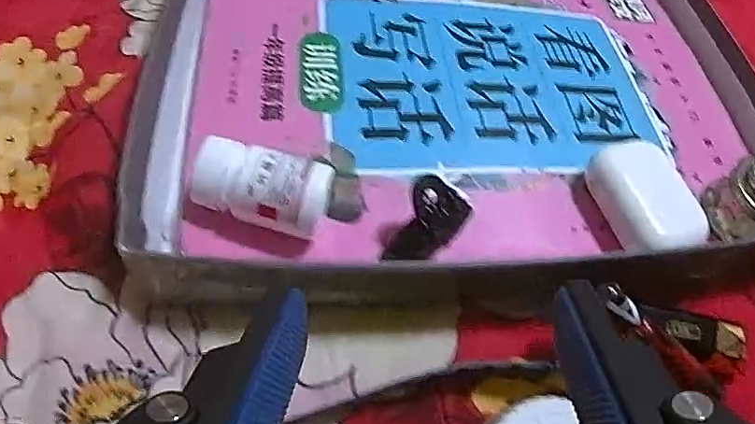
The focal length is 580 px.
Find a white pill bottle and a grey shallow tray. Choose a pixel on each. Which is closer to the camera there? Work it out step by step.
White pill bottle: at (252, 185), depth: about 18.2 cm
Grey shallow tray: at (159, 91), depth: about 20.7 cm
Comparison: 18.2 < 20.7
Closer to the camera: white pill bottle
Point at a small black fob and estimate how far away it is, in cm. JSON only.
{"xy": [430, 213], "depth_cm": 19.5}
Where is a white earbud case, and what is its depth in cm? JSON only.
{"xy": [642, 195], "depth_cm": 22.4}
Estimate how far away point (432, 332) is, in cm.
19.6
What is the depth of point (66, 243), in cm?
17.8
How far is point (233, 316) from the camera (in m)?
0.183
